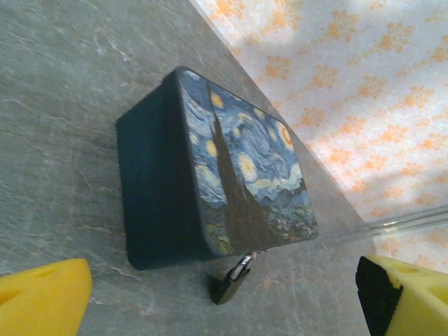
Could you tell me the side and height adjustment to line the gripper up with the padlock located at (231, 279)?
=> right by 0.6 centimetres, then down by 10.4 centimetres
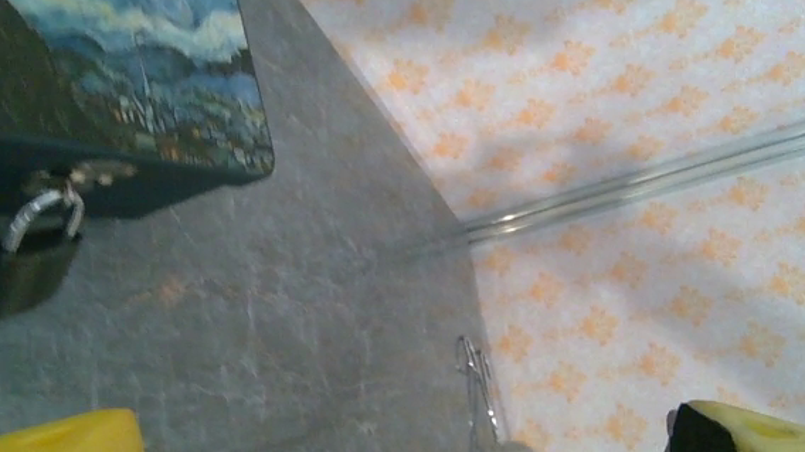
Could you tell me the side and height adjustment to line the gripper up with the starry-night box located at (97, 27)?
=> left by 9.8 centimetres, then up by 5.3 centimetres
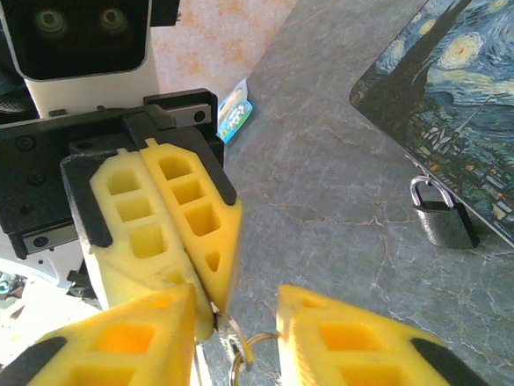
Could you tell me the side and height adjustment to line the gripper up with the starry-night box located at (452, 69)?
=> right by 12.1 centimetres, then up by 4.1 centimetres
